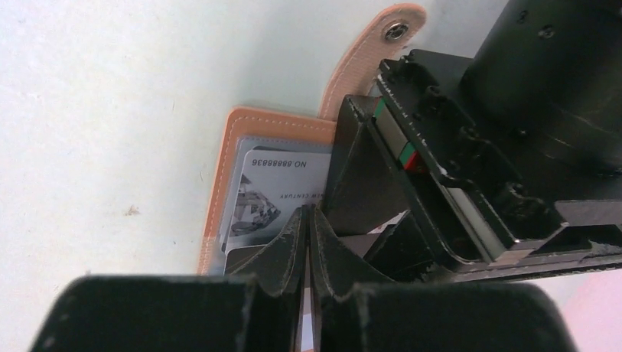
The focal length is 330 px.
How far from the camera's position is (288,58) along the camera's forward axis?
0.422ft

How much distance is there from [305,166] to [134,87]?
71mm

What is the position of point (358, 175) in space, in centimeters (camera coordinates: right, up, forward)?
(2.0, 0.0, 13.6)

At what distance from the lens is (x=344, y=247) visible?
0.312 feet

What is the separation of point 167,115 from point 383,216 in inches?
4.12

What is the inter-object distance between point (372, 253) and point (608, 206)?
0.212 ft

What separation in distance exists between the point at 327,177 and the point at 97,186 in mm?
91

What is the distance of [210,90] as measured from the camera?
4.73 inches

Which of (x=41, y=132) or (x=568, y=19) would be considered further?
(x=41, y=132)

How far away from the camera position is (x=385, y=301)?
31mm

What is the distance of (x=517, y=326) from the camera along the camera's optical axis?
0.098 feet

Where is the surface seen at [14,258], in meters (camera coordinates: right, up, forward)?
(-0.103, -0.029, 0.113)

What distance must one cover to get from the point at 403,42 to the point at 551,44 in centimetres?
6.7

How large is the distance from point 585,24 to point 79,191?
0.15 metres

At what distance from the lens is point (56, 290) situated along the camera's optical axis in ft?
0.41

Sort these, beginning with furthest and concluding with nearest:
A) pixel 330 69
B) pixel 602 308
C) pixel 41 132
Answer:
pixel 602 308, pixel 330 69, pixel 41 132

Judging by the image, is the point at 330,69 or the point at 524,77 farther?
the point at 330,69

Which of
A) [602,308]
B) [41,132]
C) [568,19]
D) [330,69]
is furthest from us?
[602,308]

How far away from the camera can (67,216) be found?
0.378 feet

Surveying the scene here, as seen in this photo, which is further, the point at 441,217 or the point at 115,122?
the point at 115,122

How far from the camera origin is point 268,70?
12.7 centimetres

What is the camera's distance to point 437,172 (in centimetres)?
8.4

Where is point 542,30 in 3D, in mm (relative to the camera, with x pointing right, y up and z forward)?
(58, 36, 81)
